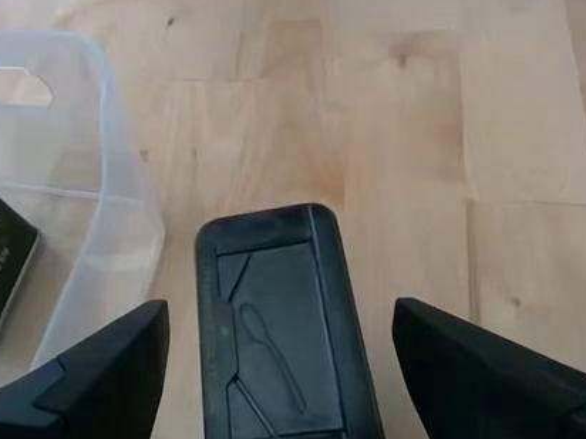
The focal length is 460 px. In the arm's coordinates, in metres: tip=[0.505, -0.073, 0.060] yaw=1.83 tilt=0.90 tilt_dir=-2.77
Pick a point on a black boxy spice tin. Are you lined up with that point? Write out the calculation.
Black boxy spice tin: at (289, 345)
Where the gripper would land, going straight down: (275, 324)
Offset right in the picture ≈ 0.004 m
Offset up in the picture ≈ -0.013 m
Picture right, in the arm's axes = (cos(yaw), sin(yaw)) = (cos(1.83), sin(1.83)) = (-0.256, 0.967)
Picture up, in the arm's axes = (-sin(yaw), cos(yaw)) = (-0.967, -0.256)
Move = offset right × picture right + offset up × picture up = 0.004 × (-0.256, 0.967) + (-0.013) × (-0.967, -0.256) = (0.012, 0.007) m
Target = tip + move = (0.505, -0.073) + (0.012, 0.007) = (0.517, -0.066) m
Distance to move = √(0.012² + 0.007²) = 0.014 m
Lined up (within 0.02 m)? 0.014 < 0.02, so yes
